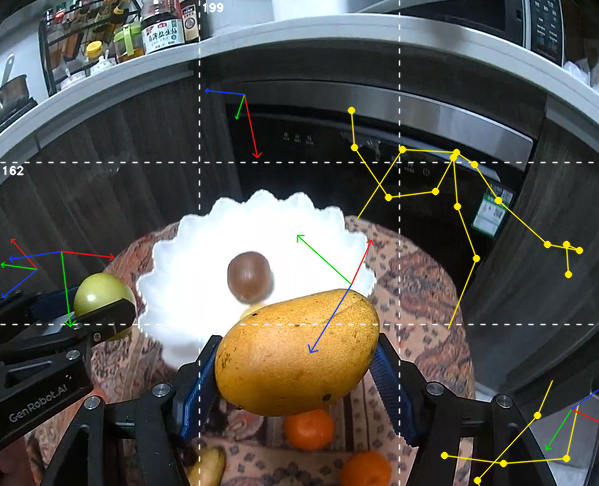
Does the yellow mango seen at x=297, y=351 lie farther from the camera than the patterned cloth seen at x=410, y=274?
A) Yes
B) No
B
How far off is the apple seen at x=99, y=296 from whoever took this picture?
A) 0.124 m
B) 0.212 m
A
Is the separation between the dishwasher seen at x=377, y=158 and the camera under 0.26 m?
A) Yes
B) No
B
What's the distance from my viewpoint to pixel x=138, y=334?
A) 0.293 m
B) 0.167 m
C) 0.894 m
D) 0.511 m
A
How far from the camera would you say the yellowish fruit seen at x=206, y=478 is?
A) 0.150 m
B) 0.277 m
A
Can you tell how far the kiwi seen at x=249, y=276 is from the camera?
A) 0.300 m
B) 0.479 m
A
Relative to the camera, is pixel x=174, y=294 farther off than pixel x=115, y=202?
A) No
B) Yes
A
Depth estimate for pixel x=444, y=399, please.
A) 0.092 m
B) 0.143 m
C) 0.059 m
C
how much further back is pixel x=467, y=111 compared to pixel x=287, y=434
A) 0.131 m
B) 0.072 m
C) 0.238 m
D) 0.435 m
B
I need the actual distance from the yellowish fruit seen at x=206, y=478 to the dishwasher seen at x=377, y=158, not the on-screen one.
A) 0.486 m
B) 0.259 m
A
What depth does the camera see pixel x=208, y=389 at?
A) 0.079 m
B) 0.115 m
A
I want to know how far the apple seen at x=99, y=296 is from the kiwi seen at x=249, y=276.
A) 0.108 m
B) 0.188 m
B
